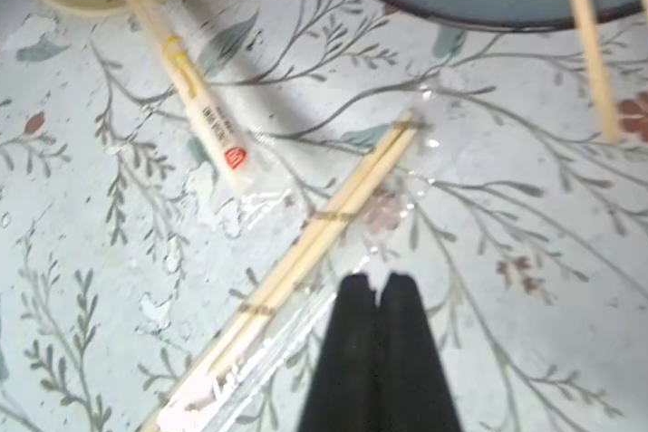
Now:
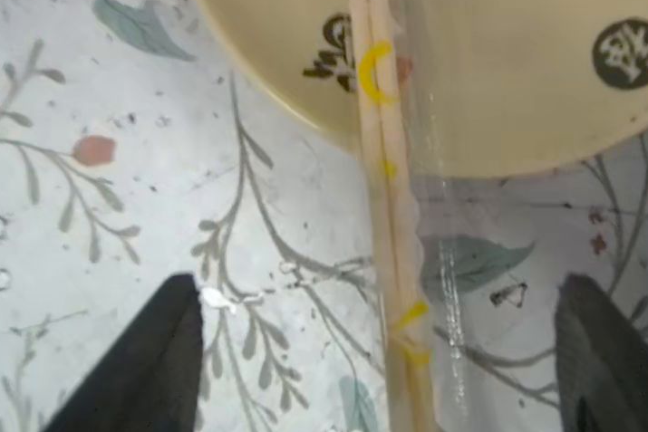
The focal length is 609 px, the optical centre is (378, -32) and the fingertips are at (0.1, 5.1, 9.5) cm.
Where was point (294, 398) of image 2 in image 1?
[167, 169]
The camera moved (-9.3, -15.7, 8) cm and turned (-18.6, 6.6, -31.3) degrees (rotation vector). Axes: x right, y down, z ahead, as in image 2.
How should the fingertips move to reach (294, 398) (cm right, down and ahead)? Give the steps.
Match in image 1: (167, 169)
Lens distortion: small
Corrected for the turn = (167, 169) rotated by (18.6, -6.6, 31.3) degrees = (69, -182)
Disparity in y = -182 - 398 = -580 px
Pixels from centre = -182 - (-32) = -150 px
Depth = (focal length * move down - pixels from centre * move ahead) / disparity = (609 * (-15.7) - (-150) * 8) / (-580) = (-9561.3 - (-1200)) / (-580) = -8361.3 / (-580) = 14.4 cm
Right of the camera ≈ -2.0 cm
Down from the camera ≈ 9.5 cm
Offset = (right, down, depth) - fingertips = (-2.0, 9.5, 14.4) - (0.1, 5.1, 9.5) = (-2.1, 4.4, 4.9) cm
Would closing now pinch that exact spot? no
